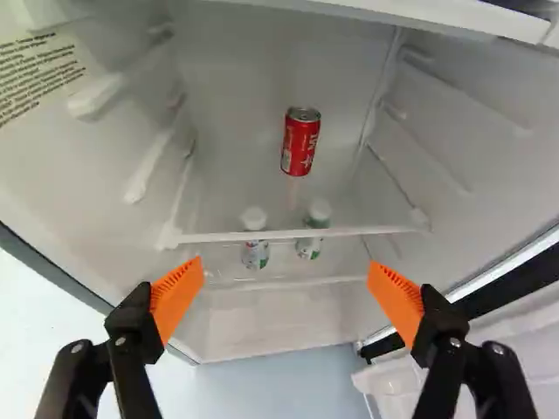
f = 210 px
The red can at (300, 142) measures 2 inches across.
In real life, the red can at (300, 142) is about 4 inches long.
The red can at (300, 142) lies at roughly 13 inches from the camera.
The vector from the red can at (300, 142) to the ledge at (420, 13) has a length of 8 inches.
